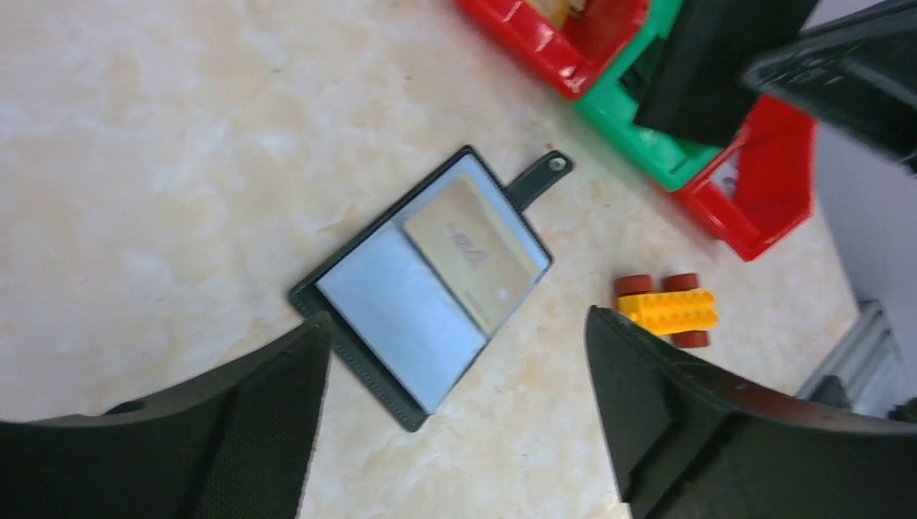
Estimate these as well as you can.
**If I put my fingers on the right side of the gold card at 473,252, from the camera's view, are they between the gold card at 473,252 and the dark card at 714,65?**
yes

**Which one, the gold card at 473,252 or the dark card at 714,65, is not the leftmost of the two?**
the dark card

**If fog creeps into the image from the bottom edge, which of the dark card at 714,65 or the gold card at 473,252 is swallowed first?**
the gold card

